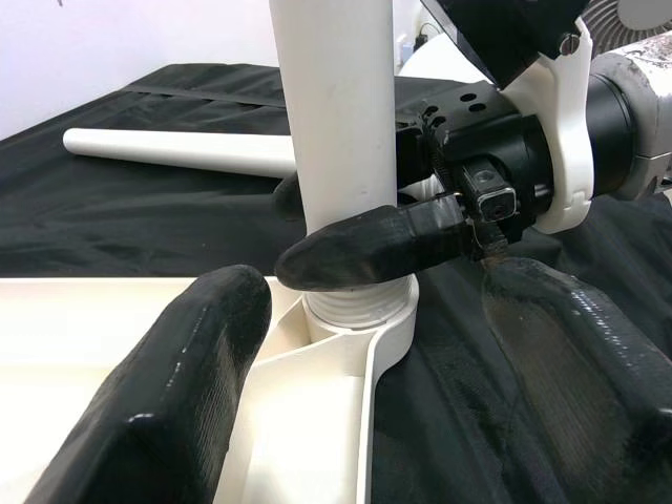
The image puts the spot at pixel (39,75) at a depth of 47 centimetres.
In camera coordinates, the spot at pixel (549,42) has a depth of 13 centimetres.
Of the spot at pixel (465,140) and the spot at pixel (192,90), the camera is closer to the spot at pixel (465,140).
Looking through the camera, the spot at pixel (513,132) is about 15 centimetres away.
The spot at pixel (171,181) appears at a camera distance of 38 centimetres.
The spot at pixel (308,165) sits 16 centimetres from the camera.
